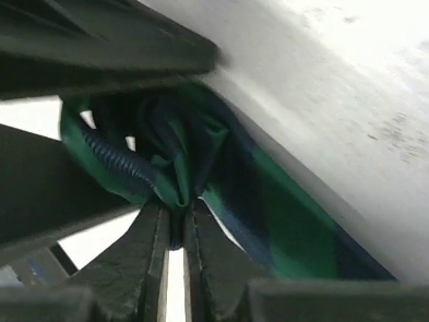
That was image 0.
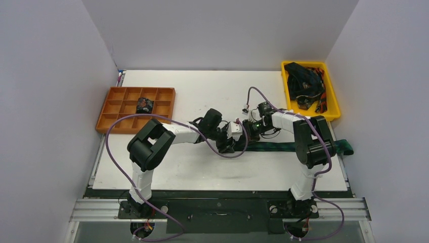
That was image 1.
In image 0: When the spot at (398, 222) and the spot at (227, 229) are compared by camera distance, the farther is the spot at (227, 229).
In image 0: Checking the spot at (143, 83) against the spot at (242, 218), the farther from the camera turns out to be the spot at (242, 218).
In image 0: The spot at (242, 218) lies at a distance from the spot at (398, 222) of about 4.7 cm.
